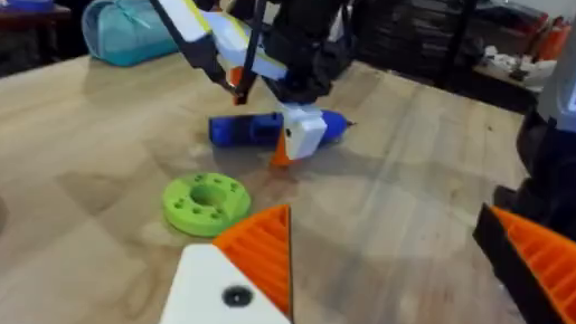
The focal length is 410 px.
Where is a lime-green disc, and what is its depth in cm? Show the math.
Position in the image: (207, 198)
Endpoints: (163, 205), (249, 205)
Size in pixels = 249 - 163 = 86 px
Real size ~ 8.5 cm
Depth = focal length * real size / size in pixels = 410 * 8.5 / 86 = 40.5 cm
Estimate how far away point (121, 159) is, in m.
0.480
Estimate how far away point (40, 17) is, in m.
1.178
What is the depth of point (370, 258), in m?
0.416
